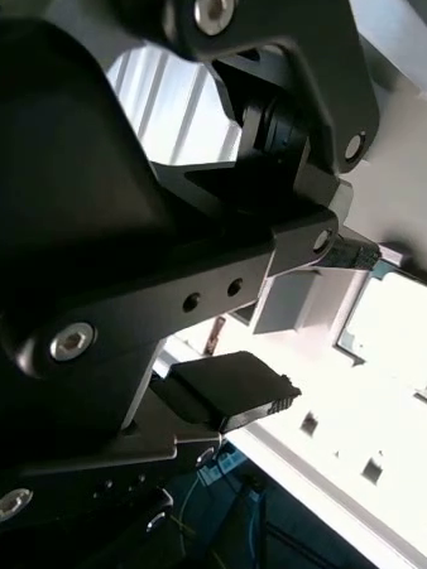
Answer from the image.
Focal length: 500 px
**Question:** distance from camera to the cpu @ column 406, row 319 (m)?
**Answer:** 0.217 meters.

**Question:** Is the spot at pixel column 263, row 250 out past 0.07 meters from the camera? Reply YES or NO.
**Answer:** YES.

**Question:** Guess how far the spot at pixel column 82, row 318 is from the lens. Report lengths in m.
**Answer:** 0.068 meters.

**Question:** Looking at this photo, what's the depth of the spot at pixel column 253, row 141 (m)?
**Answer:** 0.109 meters.

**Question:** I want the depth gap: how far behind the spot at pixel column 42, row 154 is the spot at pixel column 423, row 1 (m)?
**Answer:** 0.076 meters.

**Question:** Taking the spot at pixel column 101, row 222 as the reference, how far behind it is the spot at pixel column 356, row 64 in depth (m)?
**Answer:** 0.023 meters.

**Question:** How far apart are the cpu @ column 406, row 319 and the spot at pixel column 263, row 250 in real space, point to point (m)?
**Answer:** 0.146 meters.

